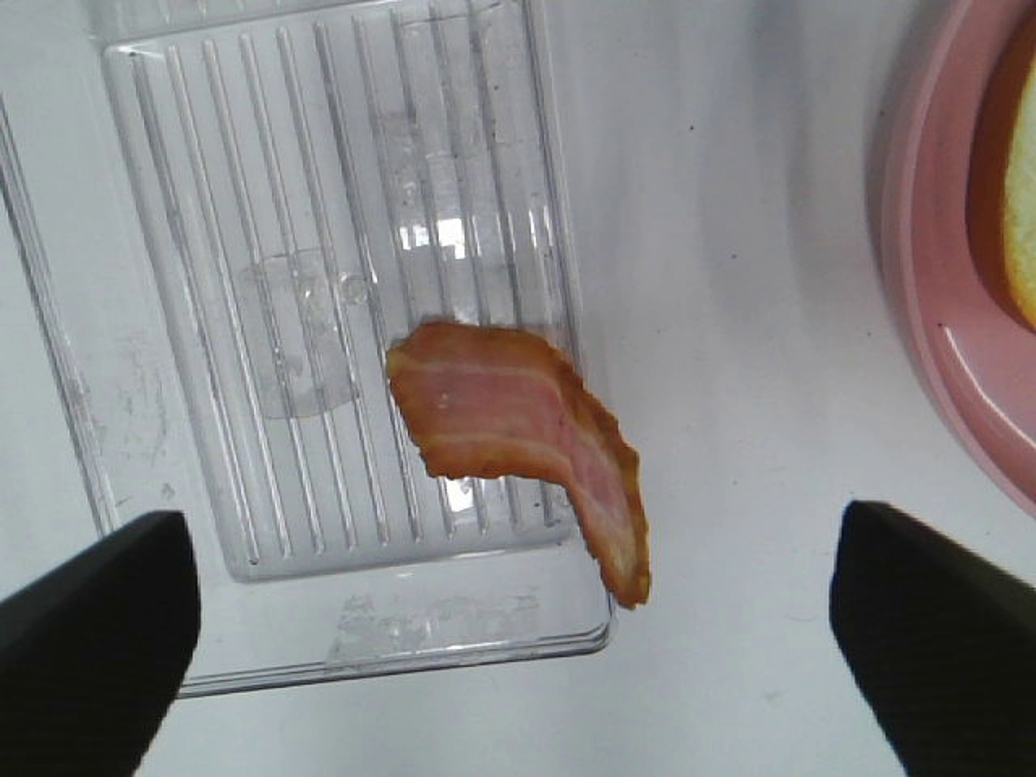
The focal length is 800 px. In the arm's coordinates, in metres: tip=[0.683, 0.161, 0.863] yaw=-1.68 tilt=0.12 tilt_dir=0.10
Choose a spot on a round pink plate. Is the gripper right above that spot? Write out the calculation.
Round pink plate: at (973, 352)
Where the gripper would land: (518, 358)
Offset right in the picture ≈ 0.133 m
Offset up in the picture ≈ 0.006 m
Picture right, in the arm's axes = (cos(yaw), sin(yaw)) = (cos(-1.68), sin(-1.68)) = (-0.109, -0.994)
Picture up, in the arm's axes = (-sin(yaw), cos(yaw)) = (0.994, -0.109)
Move = offset right × picture right + offset up × picture up = 0.133 × (-0.109, -0.994) + 0.006 × (0.994, -0.109) = (-0.009, -0.133) m
Goal = tip + move = (0.683, 0.161) + (-0.009, -0.133) = (0.674, 0.028) m
Distance to move = √((-0.009)² + (-0.133)²) = 0.133 m
Lined up (within 0.02 m)? 0.133 ≥ 0.02, so no
